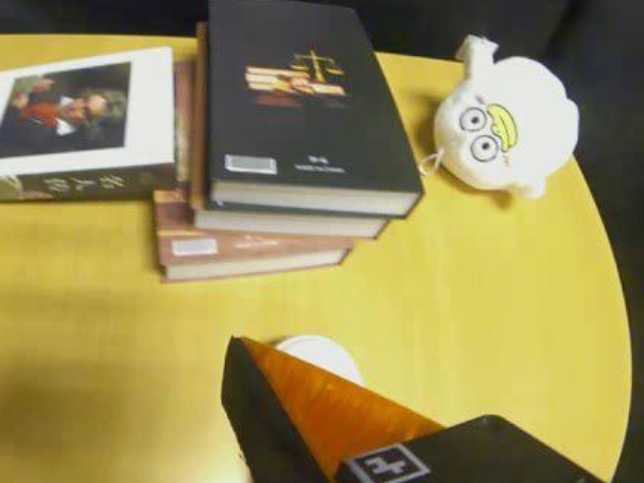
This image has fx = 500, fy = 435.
whats closer to the camera the spot at (517, 242) or the spot at (26, 363)
Answer:
the spot at (26, 363)
Using depth, how far is the spot at (26, 363) from the spot at (517, 242)?
Answer:
0.488 m
Compute the depth of the spot at (179, 120) in camera coordinates.
Answer:
0.431 m
Need the farther of the spot at (3, 388) and the spot at (76, 155) from the camera.
Answer:
the spot at (76, 155)
If I drew a straight line from the spot at (217, 104) to the spot at (179, 120), how long would it be?
Answer:
0.073 m
Tell me if the spot at (474, 96) is nearer to the camera than 0.7 m.
Answer:
yep
Roughly how far is the spot at (76, 155) from the spot at (474, 96) in the actual scene?
Answer:
0.411 m
How far is the spot at (217, 104) from me, looking through this camera?
Answer:
0.376 m
